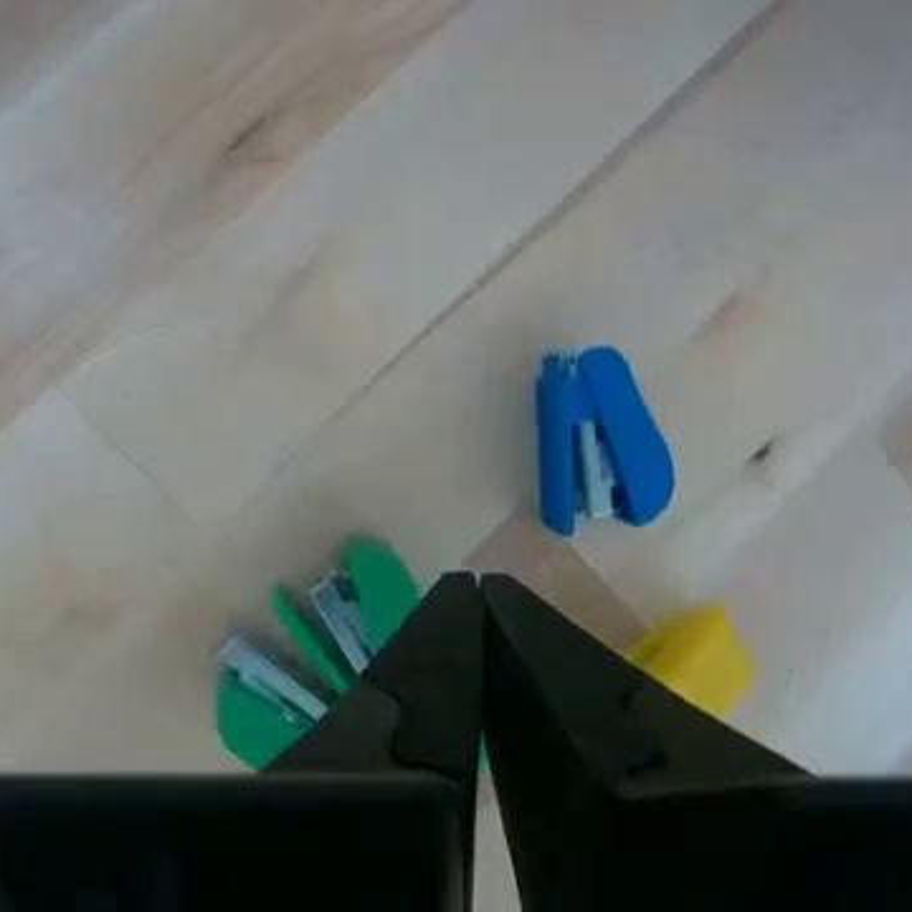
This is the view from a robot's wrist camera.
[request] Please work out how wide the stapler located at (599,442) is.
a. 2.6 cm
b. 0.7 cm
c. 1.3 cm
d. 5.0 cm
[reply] a. 2.6 cm
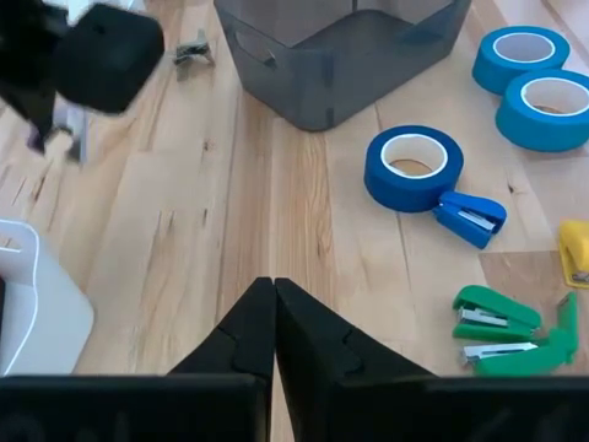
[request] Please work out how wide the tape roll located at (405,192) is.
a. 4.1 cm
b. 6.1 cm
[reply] b. 6.1 cm
